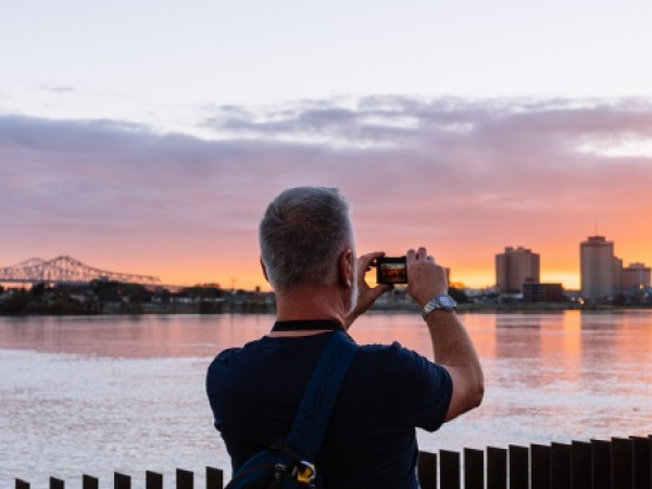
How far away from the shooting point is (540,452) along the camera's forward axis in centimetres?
635

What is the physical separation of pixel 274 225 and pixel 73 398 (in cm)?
2959

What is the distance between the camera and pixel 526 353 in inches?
2183

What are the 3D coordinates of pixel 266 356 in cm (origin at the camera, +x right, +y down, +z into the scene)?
(-15, 28, 288)

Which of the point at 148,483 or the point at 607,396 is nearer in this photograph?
the point at 148,483

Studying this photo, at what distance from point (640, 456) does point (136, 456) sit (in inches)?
569

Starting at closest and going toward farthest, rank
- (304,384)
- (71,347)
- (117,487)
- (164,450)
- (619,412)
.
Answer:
(304,384), (117,487), (164,450), (619,412), (71,347)

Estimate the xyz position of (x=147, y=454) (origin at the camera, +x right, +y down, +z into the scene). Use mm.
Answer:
(-3115, 3666, 20193)

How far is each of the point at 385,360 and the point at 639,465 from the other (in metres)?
4.40

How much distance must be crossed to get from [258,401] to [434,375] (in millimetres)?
439

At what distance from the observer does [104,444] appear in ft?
71.2

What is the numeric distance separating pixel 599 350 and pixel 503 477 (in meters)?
54.4

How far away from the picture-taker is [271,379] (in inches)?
112

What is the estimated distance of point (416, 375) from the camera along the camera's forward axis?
2.78m

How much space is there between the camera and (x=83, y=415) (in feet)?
88.0

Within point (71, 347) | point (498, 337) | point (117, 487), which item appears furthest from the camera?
point (498, 337)

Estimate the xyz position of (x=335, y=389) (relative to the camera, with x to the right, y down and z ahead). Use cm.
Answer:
(2, 34, 274)

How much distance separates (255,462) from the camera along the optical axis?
2778mm

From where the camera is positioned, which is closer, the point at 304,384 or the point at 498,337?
the point at 304,384

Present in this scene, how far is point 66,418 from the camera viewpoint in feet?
85.9

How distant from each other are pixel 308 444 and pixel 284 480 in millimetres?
101

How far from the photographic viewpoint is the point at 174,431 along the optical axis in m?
23.4

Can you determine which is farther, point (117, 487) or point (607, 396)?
point (607, 396)
